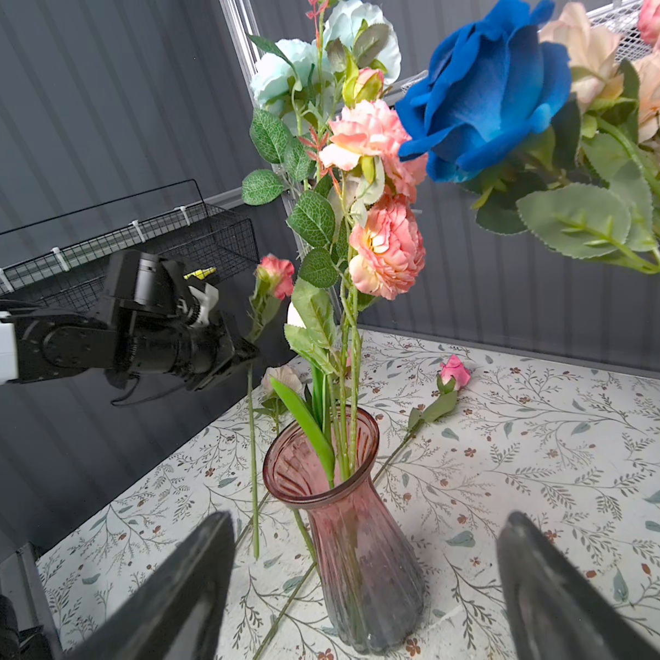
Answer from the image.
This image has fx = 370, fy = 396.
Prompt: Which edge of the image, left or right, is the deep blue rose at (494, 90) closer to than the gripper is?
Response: right

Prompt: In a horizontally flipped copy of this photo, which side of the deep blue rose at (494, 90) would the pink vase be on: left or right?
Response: right

